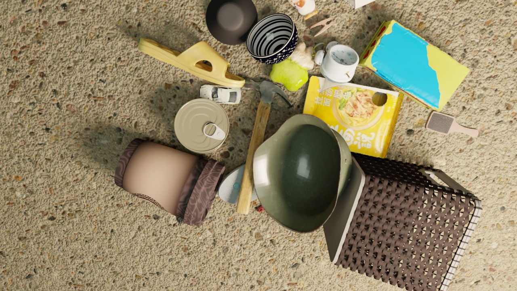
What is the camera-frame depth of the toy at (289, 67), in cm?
89.1
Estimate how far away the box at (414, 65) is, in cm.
87.3
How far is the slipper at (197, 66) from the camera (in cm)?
86.5
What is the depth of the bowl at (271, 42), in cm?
85.7
